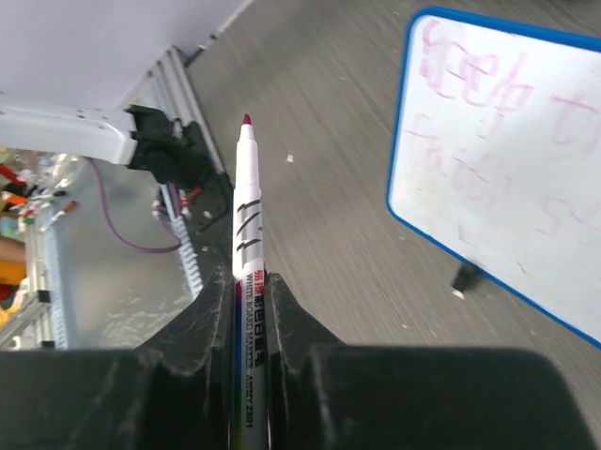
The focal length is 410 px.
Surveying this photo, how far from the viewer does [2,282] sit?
2.470m

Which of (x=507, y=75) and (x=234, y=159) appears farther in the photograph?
(x=234, y=159)

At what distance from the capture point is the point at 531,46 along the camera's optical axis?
0.866 ft

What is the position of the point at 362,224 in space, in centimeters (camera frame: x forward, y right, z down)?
(48.9, 7.2, 0.0)

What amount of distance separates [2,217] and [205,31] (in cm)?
277.2

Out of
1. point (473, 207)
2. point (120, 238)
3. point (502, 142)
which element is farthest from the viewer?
point (120, 238)

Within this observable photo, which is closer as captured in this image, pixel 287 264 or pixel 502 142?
pixel 502 142

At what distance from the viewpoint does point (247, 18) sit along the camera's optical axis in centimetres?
69.1

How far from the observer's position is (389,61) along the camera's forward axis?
0.524m

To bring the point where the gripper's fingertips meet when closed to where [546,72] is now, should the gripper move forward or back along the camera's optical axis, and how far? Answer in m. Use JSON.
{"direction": "forward", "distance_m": 0.118}

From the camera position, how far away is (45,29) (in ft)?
2.148

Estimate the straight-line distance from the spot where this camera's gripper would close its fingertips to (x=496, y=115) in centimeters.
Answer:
24.3

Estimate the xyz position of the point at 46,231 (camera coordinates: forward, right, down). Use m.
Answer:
(0.887, -0.591, 0.014)

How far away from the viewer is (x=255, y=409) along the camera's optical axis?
99mm

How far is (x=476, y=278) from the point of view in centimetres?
41.4

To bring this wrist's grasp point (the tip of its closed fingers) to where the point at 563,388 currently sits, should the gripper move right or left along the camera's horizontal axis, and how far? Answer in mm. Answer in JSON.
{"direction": "right", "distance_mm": 40}

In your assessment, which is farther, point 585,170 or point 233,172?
point 233,172

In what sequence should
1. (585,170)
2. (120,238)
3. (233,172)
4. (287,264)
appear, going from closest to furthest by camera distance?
(585,170) < (287,264) < (233,172) < (120,238)

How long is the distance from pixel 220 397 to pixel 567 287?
0.332m

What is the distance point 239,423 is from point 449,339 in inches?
14.27

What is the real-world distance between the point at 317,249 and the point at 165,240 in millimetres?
290

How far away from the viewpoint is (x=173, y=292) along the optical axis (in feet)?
2.040

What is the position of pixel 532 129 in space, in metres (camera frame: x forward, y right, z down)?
(0.291, 0.156, -0.064)

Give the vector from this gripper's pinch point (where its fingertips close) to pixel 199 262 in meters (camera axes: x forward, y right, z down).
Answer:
(0.459, -0.136, 0.037)

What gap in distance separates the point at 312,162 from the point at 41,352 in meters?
0.526

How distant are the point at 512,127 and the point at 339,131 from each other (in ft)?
0.861

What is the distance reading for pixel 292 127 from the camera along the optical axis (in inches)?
22.86
